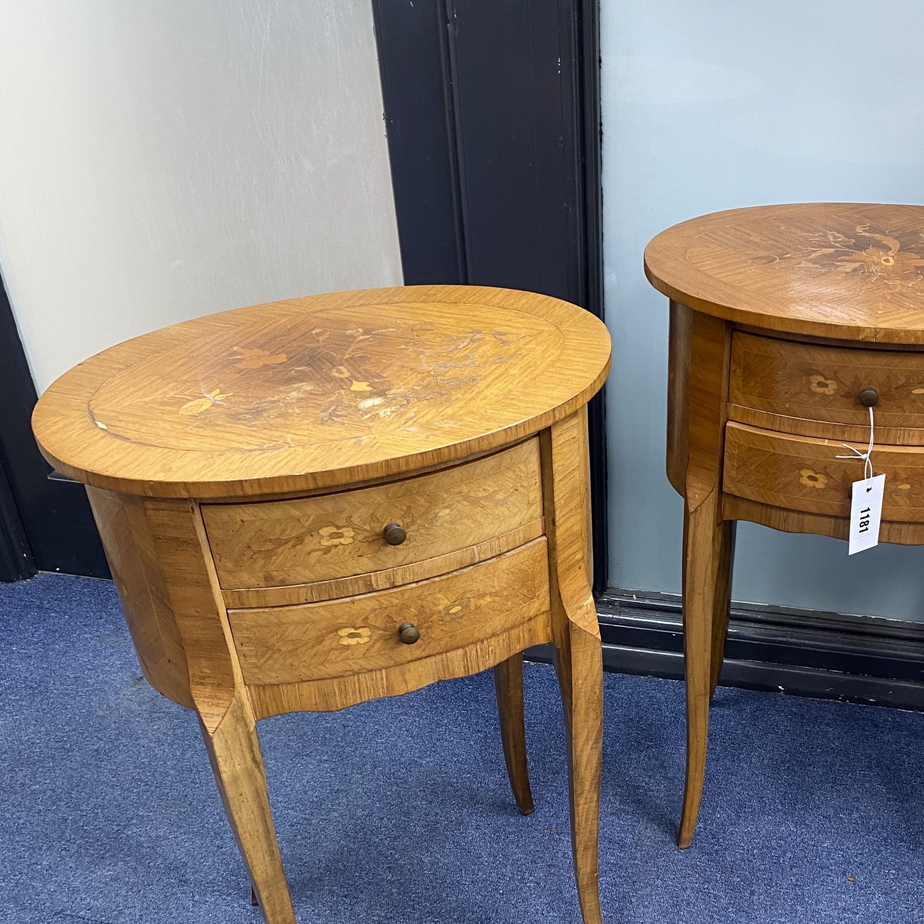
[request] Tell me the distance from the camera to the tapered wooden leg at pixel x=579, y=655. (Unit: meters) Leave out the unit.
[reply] 1.35
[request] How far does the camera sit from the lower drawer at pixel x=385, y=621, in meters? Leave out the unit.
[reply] 1.24
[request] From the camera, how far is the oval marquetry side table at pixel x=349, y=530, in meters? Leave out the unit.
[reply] 1.19
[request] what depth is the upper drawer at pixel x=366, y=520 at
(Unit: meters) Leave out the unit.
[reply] 1.19
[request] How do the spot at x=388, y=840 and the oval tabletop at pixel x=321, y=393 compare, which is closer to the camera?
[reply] oval tabletop at pixel x=321, y=393
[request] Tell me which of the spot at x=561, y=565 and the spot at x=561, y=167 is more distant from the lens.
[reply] spot at x=561, y=167
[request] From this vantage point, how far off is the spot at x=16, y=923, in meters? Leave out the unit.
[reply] 1.70
